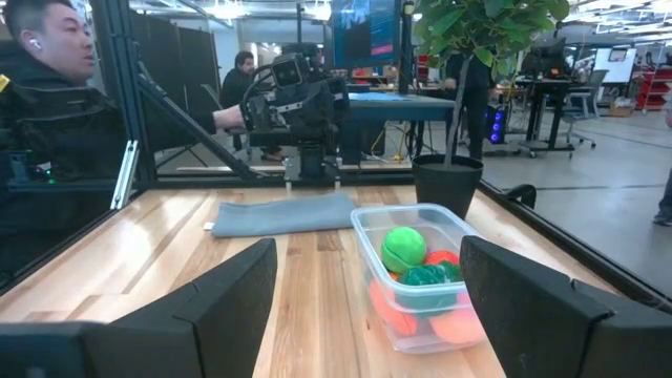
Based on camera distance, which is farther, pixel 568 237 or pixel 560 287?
pixel 568 237

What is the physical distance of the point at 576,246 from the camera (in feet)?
1.570

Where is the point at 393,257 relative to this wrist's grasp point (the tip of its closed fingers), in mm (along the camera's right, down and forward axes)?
(48, 52, 252)

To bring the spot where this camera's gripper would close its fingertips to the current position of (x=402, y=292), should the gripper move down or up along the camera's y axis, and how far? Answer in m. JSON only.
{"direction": "down", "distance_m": 0.062}

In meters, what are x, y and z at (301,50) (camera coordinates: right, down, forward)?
(-0.063, -0.248, 0.603)

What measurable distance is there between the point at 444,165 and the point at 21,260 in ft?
2.093

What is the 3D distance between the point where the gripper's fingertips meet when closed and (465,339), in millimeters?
262

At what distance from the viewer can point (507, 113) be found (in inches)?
175.44

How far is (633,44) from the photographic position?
449.2 centimetres

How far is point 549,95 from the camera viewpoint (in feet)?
14.267

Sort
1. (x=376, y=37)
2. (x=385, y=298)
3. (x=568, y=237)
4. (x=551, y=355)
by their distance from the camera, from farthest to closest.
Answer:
(x=376, y=37), (x=568, y=237), (x=385, y=298), (x=551, y=355)

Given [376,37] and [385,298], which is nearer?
[385,298]

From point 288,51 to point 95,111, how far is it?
507 millimetres

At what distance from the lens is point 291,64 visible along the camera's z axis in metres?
0.563

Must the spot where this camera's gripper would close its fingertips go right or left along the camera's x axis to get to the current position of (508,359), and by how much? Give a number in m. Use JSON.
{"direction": "right", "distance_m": 0.031}

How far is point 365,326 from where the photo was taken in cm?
35.0

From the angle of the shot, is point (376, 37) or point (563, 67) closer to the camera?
point (376, 37)

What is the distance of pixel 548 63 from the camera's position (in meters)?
4.105

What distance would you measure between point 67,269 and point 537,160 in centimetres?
485.2

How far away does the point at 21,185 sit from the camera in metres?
0.705

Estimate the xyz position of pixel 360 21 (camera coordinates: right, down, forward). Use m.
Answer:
(0.080, -0.581, 1.167)

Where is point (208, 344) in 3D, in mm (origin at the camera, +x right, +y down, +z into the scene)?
(-24, 29, 63)

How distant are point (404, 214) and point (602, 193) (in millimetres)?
3727

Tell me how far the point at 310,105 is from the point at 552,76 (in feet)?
15.241

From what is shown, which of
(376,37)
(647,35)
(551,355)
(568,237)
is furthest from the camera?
(647,35)

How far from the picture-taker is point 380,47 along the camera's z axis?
1059 millimetres

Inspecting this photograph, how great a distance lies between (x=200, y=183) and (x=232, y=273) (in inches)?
28.50
